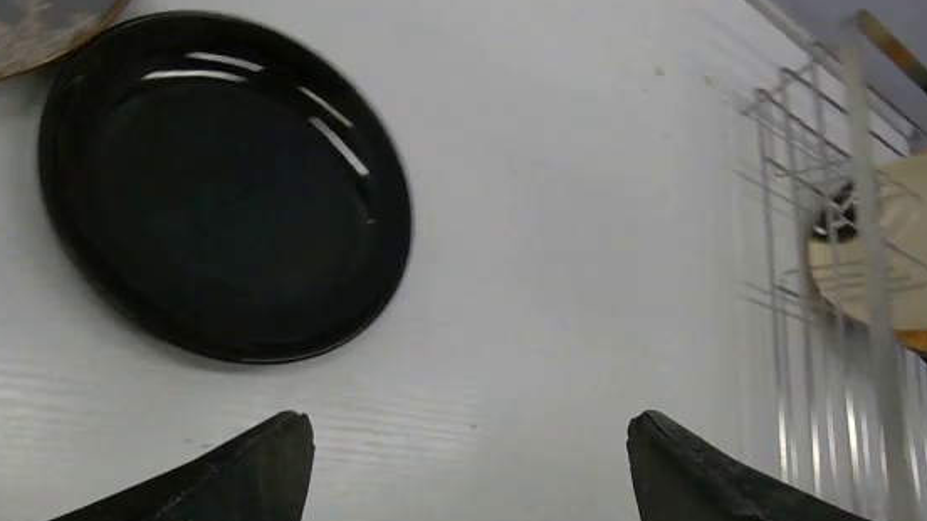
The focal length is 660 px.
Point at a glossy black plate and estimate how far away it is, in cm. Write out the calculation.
Position in the image: (222, 185)
Edge pixels: (108, 30), (343, 343)
Apparent span = √((343 − 108)² + (343 − 30)²) = 391 px
Real span ≈ 15.0 cm
Depth = focal length × real span ÷ apparent span = 660 × 15.0 ÷ 391 = 25.3 cm
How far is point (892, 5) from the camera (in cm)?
64.3
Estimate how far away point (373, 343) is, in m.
0.310
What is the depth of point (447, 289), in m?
0.342
